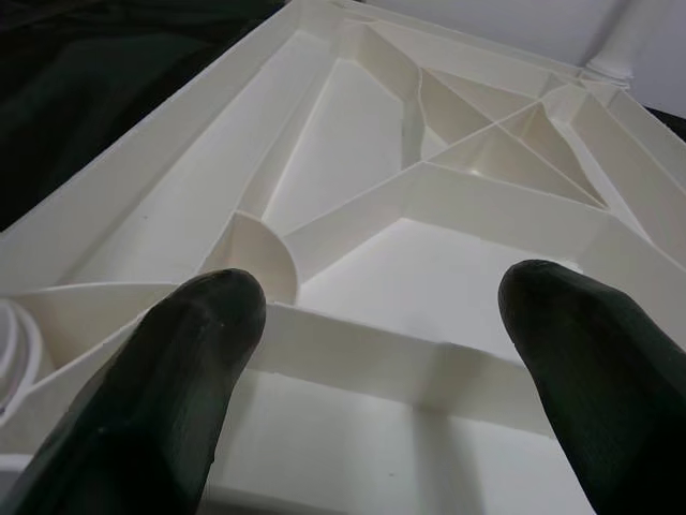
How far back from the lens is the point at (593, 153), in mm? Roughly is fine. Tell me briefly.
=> 322 mm, roughly.
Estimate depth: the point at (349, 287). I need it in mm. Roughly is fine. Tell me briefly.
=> 157 mm.
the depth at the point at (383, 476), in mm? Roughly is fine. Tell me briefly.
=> 112 mm, roughly.
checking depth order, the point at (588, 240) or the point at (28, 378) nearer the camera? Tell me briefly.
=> Should be the point at (28, 378).
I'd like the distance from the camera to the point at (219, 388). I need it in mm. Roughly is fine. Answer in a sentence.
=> I'd say 75 mm.
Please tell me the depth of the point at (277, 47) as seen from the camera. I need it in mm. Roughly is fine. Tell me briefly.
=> Roughly 304 mm from the viewpoint.
